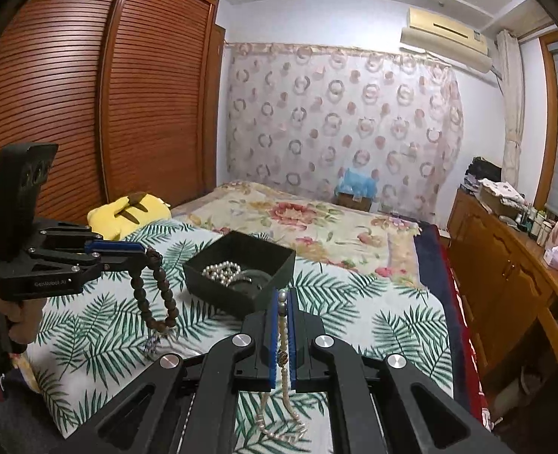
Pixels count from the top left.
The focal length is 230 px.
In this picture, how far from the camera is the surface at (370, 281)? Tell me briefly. Roughly 0.38 m from the viewpoint.
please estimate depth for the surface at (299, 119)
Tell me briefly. 2.01 m or so.
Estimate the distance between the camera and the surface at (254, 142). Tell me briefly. Approximately 2.24 m.
